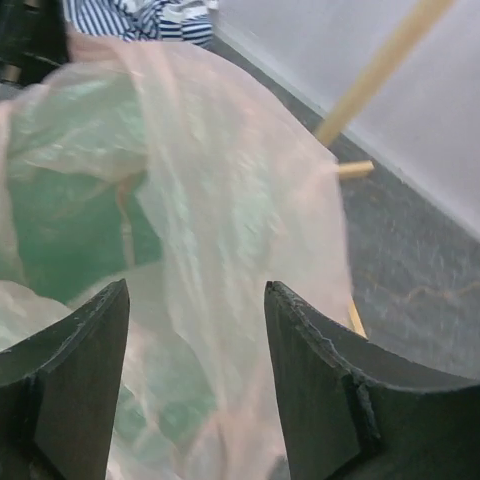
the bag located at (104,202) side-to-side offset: left: 72 mm
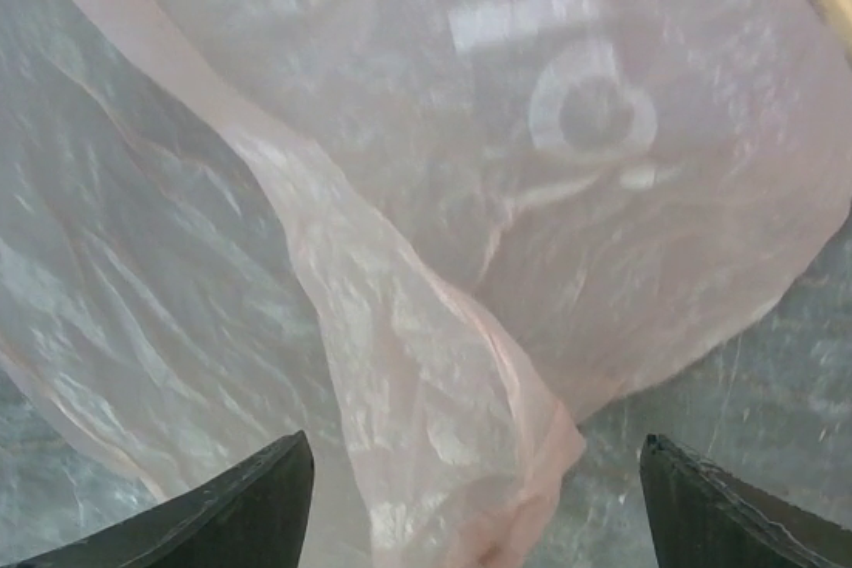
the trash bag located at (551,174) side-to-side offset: right: 37 mm
